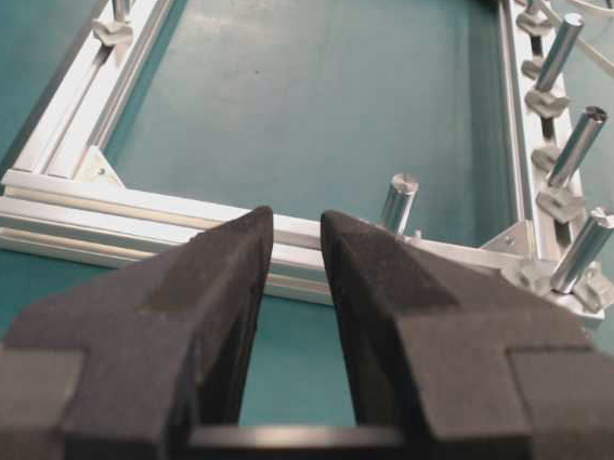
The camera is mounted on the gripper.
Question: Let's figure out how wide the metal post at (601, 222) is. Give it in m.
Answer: 0.011 meters

